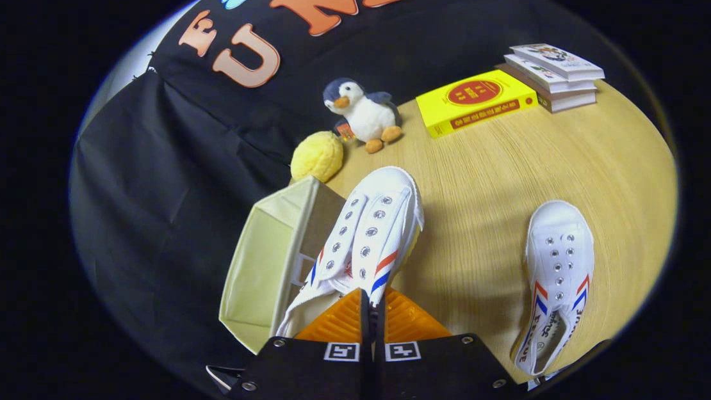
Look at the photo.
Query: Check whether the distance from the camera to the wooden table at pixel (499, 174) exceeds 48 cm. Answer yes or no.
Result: no
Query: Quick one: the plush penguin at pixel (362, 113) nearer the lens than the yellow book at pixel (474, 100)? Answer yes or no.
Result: no
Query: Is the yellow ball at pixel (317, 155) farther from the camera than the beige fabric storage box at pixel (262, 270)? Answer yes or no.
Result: yes
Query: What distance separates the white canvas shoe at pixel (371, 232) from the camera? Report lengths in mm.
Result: 145 mm
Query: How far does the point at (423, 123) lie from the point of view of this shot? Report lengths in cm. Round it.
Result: 46 cm
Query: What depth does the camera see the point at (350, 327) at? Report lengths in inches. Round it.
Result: 3 in
